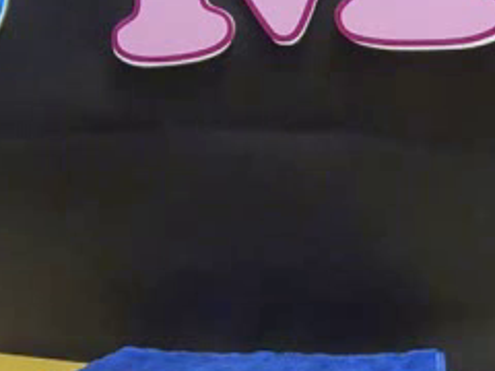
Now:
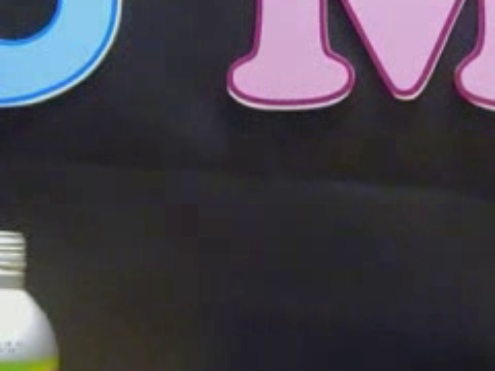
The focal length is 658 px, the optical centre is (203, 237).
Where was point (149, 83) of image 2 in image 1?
[40, 52]
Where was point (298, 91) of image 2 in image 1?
[180, 46]
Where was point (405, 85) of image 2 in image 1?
[285, 31]
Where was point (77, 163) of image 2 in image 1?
out of view
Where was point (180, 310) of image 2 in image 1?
[91, 273]
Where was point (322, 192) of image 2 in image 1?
[214, 145]
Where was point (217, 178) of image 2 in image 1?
[112, 139]
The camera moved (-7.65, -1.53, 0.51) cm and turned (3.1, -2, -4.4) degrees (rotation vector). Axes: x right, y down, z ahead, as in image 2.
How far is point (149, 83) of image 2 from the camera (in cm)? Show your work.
In image 1: (40, 52)
Lens distortion: too large to triangulate
Depth ≈ 67.4 cm
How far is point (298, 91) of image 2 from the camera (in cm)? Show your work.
In image 1: (180, 46)
Lens distortion: too large to triangulate
Depth ≈ 61.8 cm
